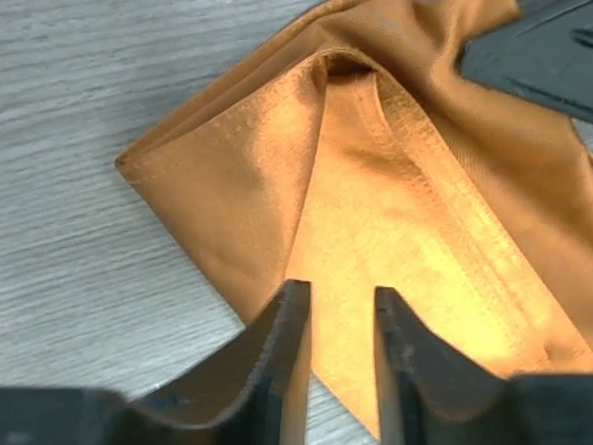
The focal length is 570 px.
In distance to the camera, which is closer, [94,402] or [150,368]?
[94,402]

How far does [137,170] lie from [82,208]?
0.077 feet

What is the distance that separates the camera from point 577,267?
0.787 feet

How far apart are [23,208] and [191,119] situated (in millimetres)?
59

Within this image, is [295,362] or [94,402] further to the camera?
[295,362]

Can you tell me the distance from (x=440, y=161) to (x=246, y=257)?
0.079m

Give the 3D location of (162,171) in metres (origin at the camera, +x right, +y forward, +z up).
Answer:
(-0.042, 0.183, 0.016)

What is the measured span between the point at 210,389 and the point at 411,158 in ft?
0.469

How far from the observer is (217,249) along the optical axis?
0.628 ft

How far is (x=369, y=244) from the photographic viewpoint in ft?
0.709

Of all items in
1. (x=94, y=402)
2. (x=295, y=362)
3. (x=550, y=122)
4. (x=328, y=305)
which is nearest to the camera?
(x=94, y=402)

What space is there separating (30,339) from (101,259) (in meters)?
0.034

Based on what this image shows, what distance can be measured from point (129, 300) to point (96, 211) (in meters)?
0.032

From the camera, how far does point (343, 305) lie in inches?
8.62

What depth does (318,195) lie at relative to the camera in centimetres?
20.6

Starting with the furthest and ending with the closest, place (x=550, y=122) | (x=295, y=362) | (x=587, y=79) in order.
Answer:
1. (x=550, y=122)
2. (x=587, y=79)
3. (x=295, y=362)

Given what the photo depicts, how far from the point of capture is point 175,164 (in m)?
0.183

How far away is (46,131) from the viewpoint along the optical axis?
182mm

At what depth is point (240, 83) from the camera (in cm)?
19.2

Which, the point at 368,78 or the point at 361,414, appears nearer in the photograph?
the point at 368,78

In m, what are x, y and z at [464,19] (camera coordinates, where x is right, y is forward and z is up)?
(0.055, 0.180, 0.067)

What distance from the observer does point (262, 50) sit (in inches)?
7.68

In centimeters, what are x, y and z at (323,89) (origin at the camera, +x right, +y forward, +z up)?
(0.9, 18.7, 4.4)
